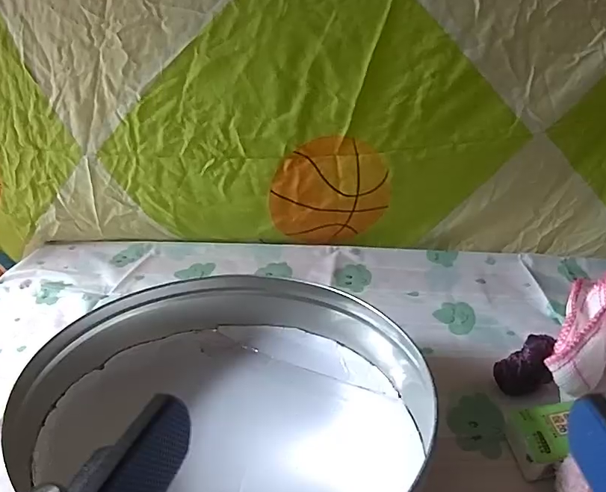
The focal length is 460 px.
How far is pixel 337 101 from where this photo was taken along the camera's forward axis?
49.2cm

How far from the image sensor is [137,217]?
1.929 ft

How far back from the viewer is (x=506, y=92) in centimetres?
46.6

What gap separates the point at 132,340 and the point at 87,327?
0.147ft

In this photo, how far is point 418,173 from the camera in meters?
0.53

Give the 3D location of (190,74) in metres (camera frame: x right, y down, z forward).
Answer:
(-0.136, -0.198, 0.495)

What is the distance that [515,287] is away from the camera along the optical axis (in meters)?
0.48

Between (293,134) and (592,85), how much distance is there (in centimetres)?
36.9

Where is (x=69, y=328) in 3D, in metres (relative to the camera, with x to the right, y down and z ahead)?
(-0.178, 0.058, 0.308)

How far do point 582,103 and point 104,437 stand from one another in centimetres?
59.8

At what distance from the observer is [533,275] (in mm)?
507

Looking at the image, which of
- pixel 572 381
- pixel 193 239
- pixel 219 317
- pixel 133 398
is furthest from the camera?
pixel 193 239

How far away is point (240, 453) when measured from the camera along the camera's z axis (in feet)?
0.90

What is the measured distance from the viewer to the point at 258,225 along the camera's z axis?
0.58 metres

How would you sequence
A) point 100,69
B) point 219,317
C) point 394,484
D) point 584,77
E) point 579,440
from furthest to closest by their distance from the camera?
point 100,69, point 584,77, point 219,317, point 394,484, point 579,440

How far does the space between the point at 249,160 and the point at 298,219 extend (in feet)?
0.31

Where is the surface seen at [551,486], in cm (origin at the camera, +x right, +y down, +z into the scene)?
(15.3, 15.4, 22.9)

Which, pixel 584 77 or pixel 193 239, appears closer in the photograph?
pixel 584 77

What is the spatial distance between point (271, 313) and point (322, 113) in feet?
0.79

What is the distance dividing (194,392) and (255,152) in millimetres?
296

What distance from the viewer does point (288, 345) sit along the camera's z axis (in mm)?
371

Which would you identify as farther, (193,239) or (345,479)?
(193,239)

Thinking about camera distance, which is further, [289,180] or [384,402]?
[289,180]
